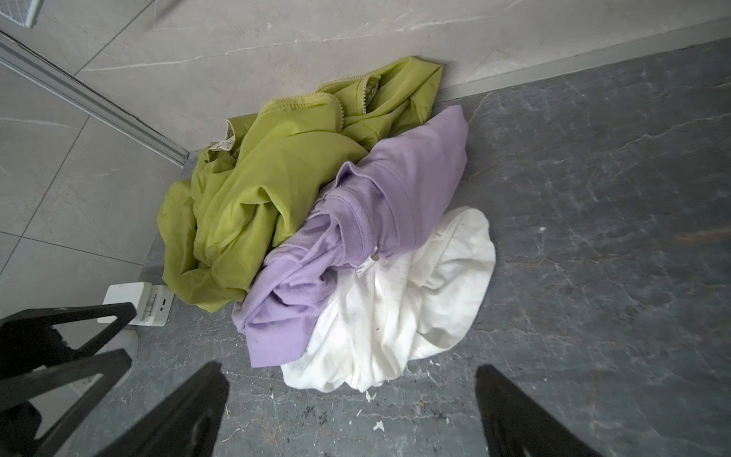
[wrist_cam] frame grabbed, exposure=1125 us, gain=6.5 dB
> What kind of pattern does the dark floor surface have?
Marble-like veining
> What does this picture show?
Three crumpled pieces of clothing or fabric lie bunched together on a dark surface next to a pale tiled wall.
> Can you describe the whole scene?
A small heap of green, purple and white fabric sits on a dark grey veined surface, close to light grey tiled walls. A white electrical outlet block is on the left near a black frame-like object. Two dark, blurry gripper fingers poke in at the bottom edge.
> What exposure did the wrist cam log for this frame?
1125 us
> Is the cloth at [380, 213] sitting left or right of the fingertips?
right
